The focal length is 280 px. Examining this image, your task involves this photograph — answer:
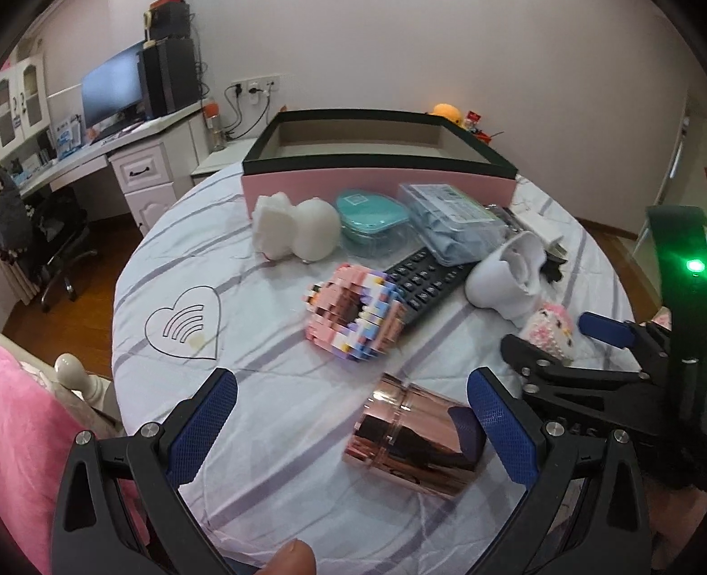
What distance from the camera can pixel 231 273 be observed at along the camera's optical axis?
200 mm

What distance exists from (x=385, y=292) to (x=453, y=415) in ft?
0.23

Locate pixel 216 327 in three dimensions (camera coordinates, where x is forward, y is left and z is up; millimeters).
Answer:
(166, 90, -26)

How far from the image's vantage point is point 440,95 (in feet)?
3.80

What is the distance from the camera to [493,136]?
1312mm

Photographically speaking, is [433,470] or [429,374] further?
[429,374]

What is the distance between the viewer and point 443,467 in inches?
3.43

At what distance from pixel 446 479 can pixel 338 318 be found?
0.328ft

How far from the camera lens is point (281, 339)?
163 mm

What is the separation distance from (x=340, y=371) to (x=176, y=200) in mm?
1162

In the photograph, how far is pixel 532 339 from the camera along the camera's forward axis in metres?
0.14

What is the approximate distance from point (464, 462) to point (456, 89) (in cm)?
160.6

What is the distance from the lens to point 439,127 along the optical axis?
1.349 feet

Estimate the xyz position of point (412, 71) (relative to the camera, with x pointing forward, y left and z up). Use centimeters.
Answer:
(106.5, -30.3, 109.0)

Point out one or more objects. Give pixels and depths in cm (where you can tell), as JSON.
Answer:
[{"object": "black office chair", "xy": [63, 237]}, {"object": "white desk", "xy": [129, 138]}, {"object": "wall socket", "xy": [255, 89], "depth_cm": 107.5}, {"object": "dark monitor", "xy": [112, 90]}]

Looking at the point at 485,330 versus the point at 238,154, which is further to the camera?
the point at 238,154

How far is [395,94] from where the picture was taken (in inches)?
45.88
